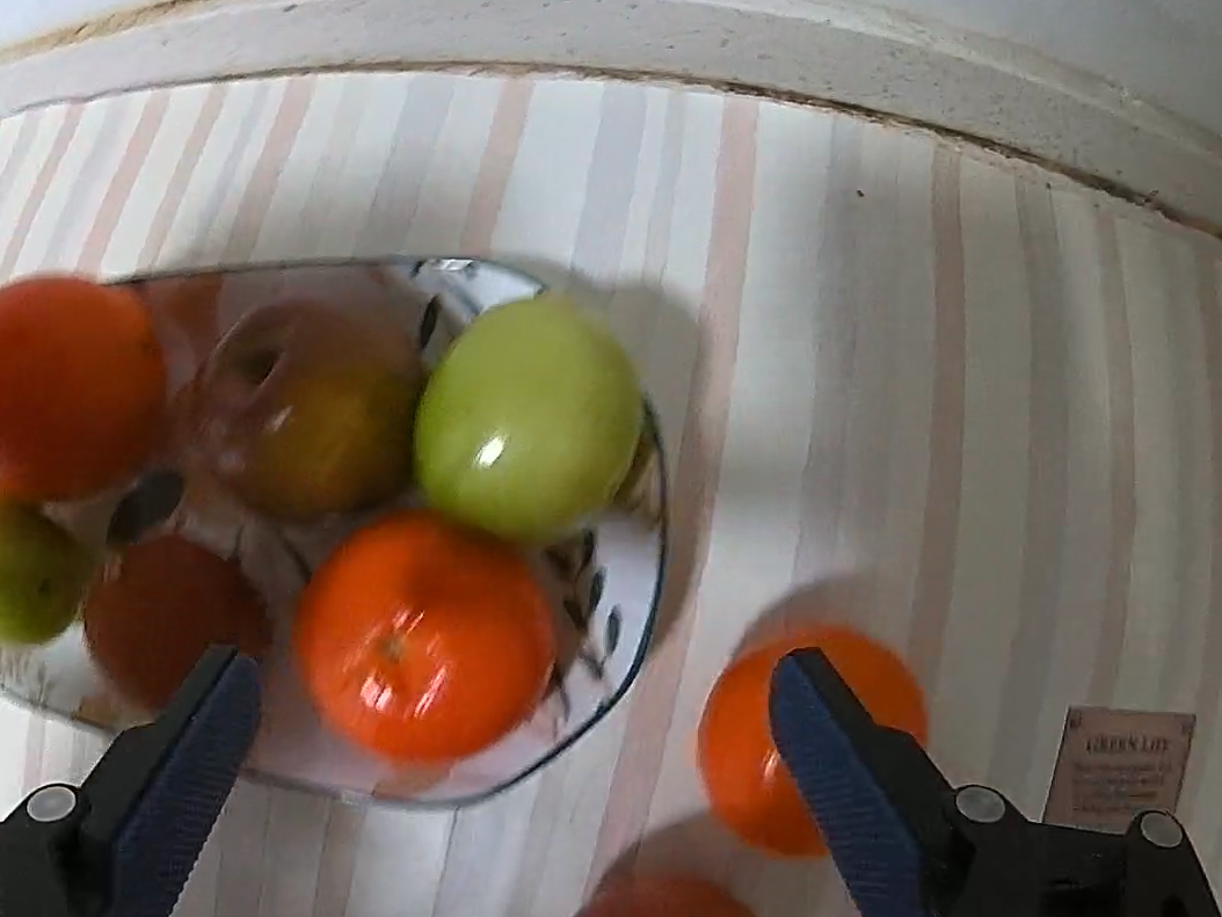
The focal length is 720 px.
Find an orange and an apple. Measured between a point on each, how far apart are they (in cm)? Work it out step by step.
Orange: pixel (423, 638), depth ≈ 15.7 cm
Apple: pixel (532, 413), depth ≈ 15.8 cm
Offset in the image plane ≈ 5.6 cm
Depth offset = 15.8 − 15.7 = 0.1 cm
Distance = √(offset in the image plane² + depth offset²) = √(5.6² + 0.1²) = 5.6 cm
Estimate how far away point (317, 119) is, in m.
0.27
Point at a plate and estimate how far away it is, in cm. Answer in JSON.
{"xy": [604, 575], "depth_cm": 19.3}
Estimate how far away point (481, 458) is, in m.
0.16
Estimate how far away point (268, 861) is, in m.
0.21
